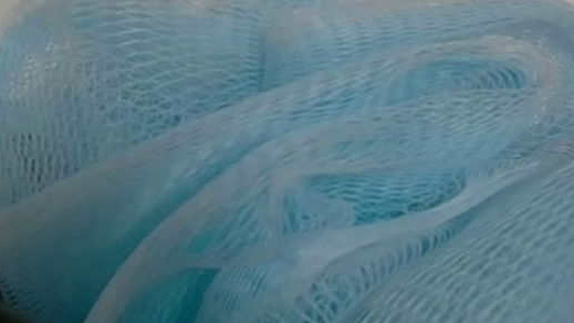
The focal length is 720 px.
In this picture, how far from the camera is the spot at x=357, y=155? Maybe 8.2 cm.
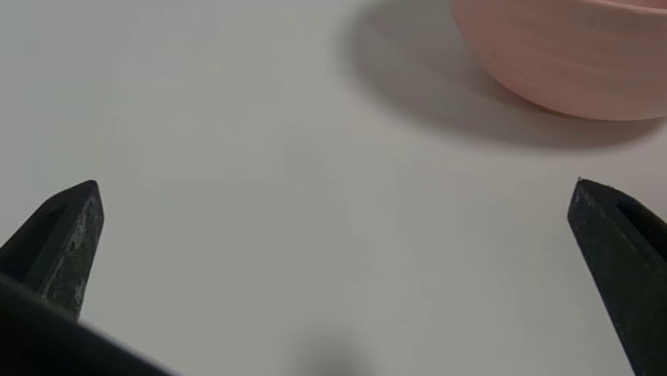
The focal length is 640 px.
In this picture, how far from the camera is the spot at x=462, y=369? Maybe 19.9 cm.
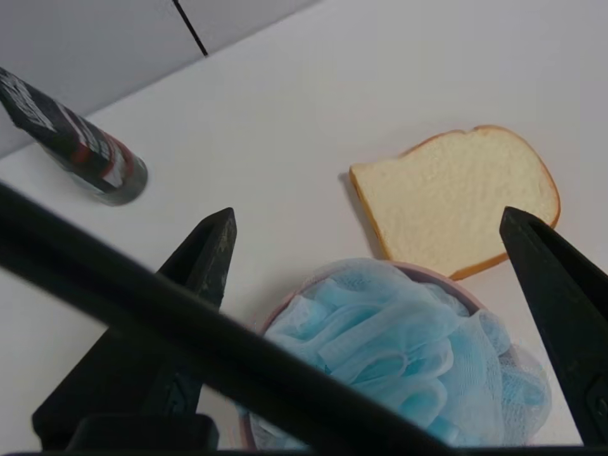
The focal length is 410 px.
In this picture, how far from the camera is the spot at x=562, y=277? Maybe 8.9 cm.
